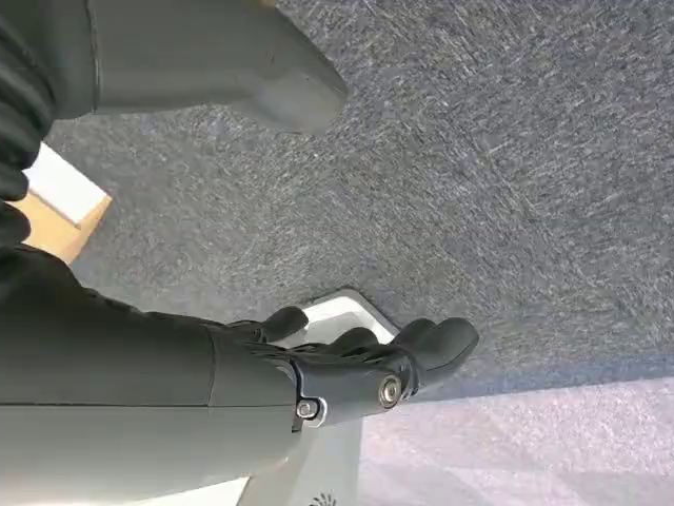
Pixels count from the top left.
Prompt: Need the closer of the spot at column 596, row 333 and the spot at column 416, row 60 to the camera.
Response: spot at column 416, row 60

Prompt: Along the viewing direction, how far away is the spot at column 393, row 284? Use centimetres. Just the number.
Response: 115

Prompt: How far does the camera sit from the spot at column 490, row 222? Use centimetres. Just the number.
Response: 89

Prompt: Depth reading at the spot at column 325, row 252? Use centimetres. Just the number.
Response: 116

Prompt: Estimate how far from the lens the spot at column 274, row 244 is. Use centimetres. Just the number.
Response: 123

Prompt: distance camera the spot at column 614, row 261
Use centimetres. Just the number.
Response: 84

